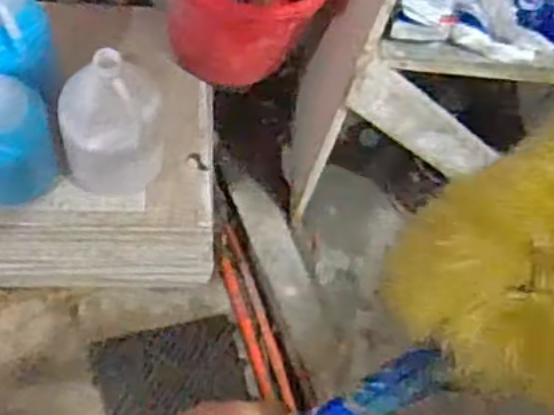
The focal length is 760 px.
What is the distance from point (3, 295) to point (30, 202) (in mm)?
364

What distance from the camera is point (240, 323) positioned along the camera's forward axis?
1532mm

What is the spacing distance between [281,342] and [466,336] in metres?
1.109

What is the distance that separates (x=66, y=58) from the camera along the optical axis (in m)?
1.318

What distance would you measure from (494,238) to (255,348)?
1.142 m

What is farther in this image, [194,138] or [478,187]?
[194,138]

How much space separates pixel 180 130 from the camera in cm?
126.4

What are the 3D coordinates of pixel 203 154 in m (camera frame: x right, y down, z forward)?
(-0.126, -0.091, 1.286)

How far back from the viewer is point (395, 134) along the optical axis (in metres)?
1.222

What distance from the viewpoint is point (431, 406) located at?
56.69 inches

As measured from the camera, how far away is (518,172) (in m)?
0.428

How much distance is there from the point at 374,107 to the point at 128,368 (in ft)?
2.278

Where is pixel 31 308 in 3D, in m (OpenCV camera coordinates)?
(-0.489, 0.204, 1.475)

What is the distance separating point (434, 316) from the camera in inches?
17.20

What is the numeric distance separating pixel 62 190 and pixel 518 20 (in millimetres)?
704

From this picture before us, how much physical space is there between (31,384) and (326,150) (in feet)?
2.338

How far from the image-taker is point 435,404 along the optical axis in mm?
1445

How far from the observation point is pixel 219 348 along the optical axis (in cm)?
152.3

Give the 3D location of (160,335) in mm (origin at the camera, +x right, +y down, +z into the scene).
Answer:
(-230, 251, 1496)
